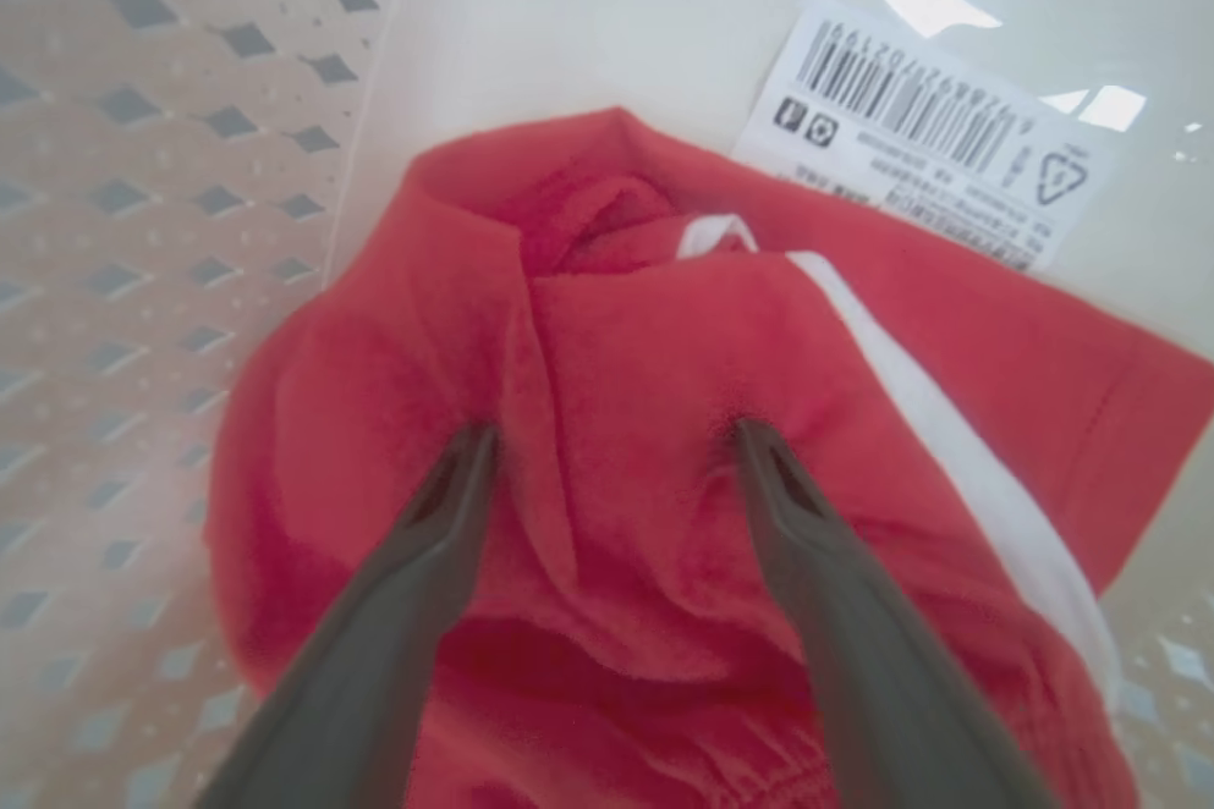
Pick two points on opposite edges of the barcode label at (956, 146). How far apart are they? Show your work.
Real span ≈ 8.3 cm
Endpoints: (768, 73), (1088, 197)
Span in the image = √((1088 − 768)² + (197 − 73)²) = 343 px
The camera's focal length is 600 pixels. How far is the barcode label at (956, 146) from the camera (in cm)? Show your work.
Depth = focal length × real span / span in the image = 600 × 8.3 / 343 = 14.5 cm
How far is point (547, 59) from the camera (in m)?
0.141
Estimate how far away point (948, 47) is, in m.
0.135
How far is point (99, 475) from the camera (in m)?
0.115
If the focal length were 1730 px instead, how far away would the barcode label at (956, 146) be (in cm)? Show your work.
Depth = focal length × real span / span in the image = 1730 × 8.3 / 343 = 41.9 cm
